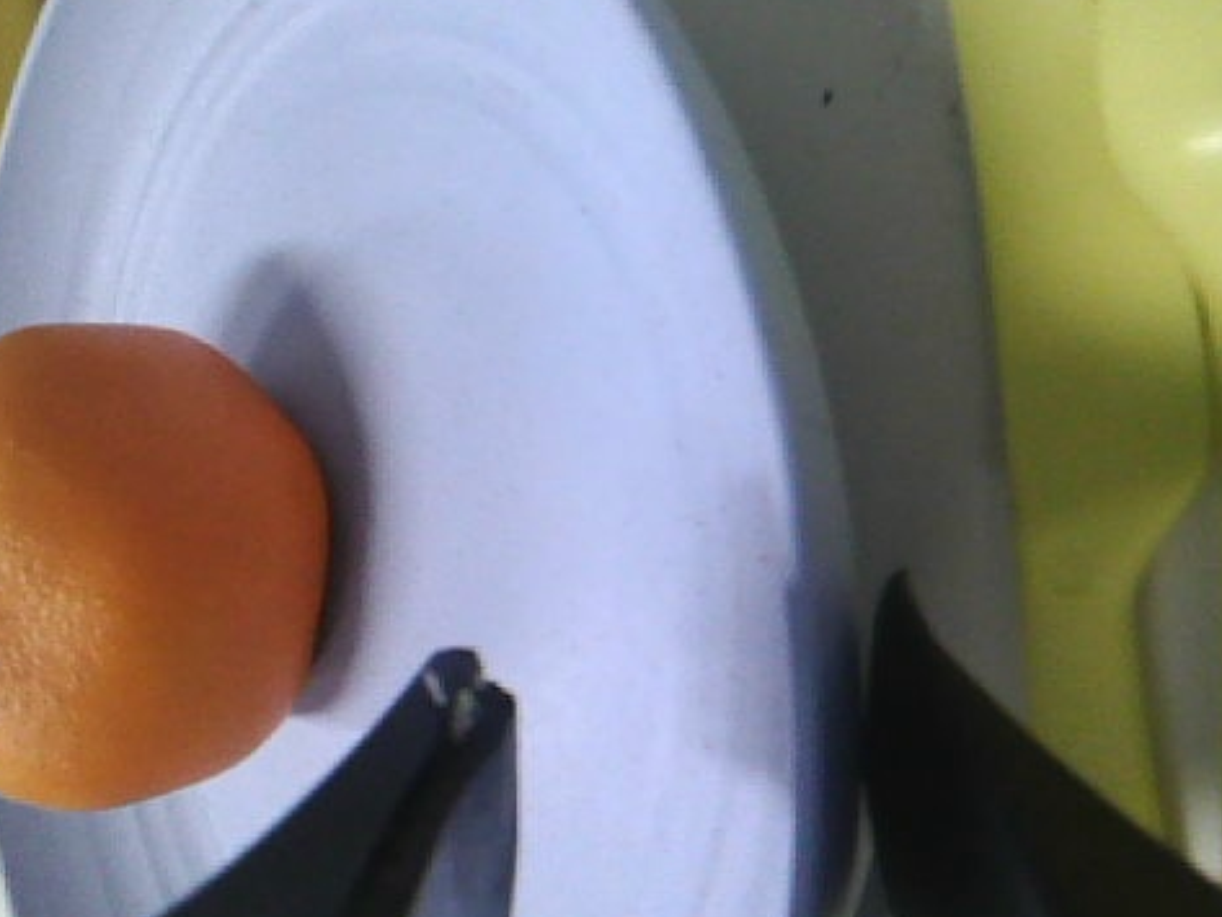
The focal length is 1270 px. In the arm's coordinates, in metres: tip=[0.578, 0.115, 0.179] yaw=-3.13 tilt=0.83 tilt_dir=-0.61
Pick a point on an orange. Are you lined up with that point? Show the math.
Orange: at (104, 497)
Spot straight below the gripper: (807, 710)
Gap right in the picture ≈ -0.091 m
Gap up in the picture ≈ 0.025 m
Picture right, in the arm's axes = (cos(yaw), sin(yaw)) = (cos(-3.13), sin(-3.13)) = (-1.000, -0.012)
Picture up, in the arm's axes = (-sin(yaw), cos(yaw)) = (0.012, -1.000)
Move = gap right × picture right + gap up × picture up = -0.091 × (-1.000, -0.012) + 0.025 × (0.012, -1.000) = (0.091, -0.024) m
Goal = tip + move = (0.578, 0.115) + (0.091, -0.024) = (0.669, 0.091) m
Distance to move = √(0.091² + (-0.024)²) = 0.094 m
Lined up (within 0.02 m)? 0.094 ≥ 0.02, so no
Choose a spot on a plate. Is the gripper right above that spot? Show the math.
Plate: at (362, 122)
Spot straight below the gripper: (807, 710)
Gap right in the picture ≈ -0.082 m
Gap up in the picture ≈ 0.081 m
Picture right, in the arm's axes = (cos(yaw), sin(yaw)) = (cos(-3.13), sin(-3.13)) = (-1.000, -0.012)
Picture up, in the arm's axes = (-sin(yaw), cos(yaw)) = (0.012, -1.000)
Move = gap right × picture right + gap up × picture up = -0.082 × (-1.000, -0.012) + 0.081 × (0.012, -1.000) = (0.083, -0.080) m
Goal = tip + move = (0.578, 0.115) + (0.083, -0.080) = (0.661, 0.035) m
Distance to move = √(0.083² + (-0.080)²) = 0.115 m
Lined up (within 0.02 m)? 0.115 ≥ 0.02, so no
